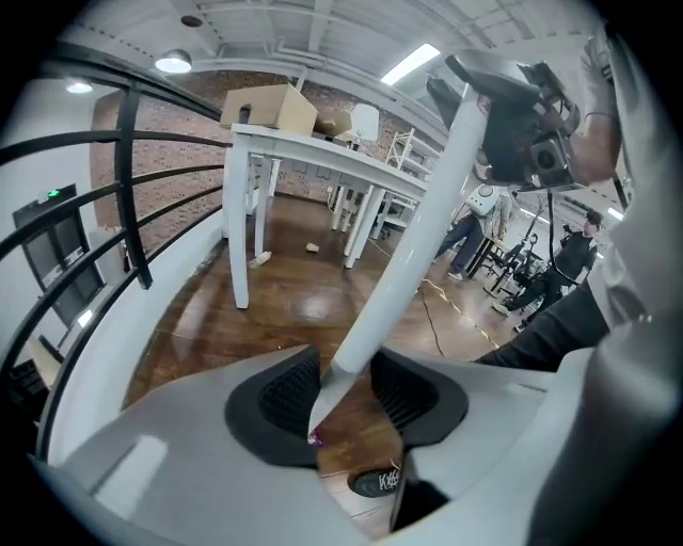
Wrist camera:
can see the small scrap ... yes
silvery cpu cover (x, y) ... no silvery cpu cover visible
